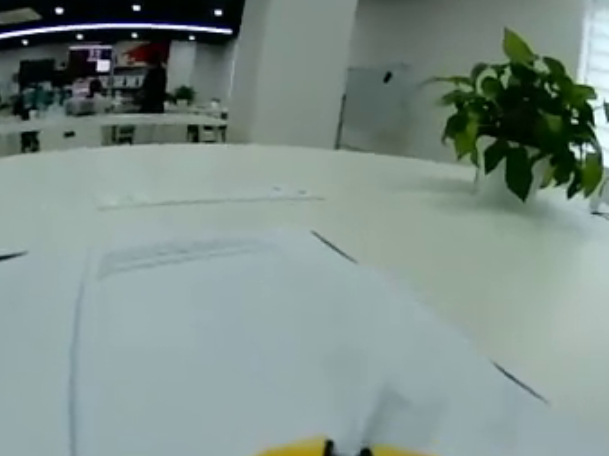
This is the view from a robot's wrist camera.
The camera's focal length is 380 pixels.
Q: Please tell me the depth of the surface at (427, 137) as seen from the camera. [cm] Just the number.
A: 297.2
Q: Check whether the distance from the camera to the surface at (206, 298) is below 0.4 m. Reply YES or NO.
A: YES
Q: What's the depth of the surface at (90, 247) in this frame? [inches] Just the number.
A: 10.1
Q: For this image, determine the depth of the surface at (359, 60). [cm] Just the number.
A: 381.8
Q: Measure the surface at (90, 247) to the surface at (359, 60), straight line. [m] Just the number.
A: 4.076
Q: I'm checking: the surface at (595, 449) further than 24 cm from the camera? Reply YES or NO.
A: NO
